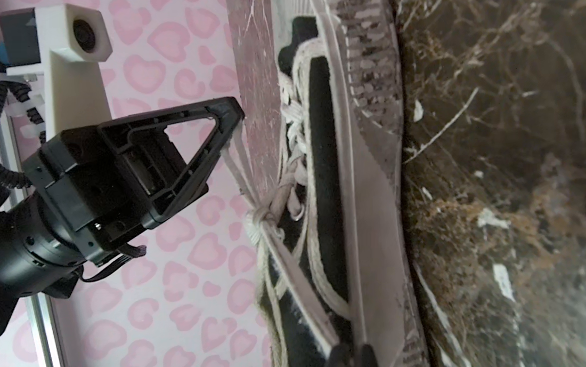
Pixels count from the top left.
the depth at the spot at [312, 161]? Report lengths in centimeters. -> 14.9 centimeters
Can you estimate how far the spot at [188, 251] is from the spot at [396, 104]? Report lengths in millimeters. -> 716 millimeters
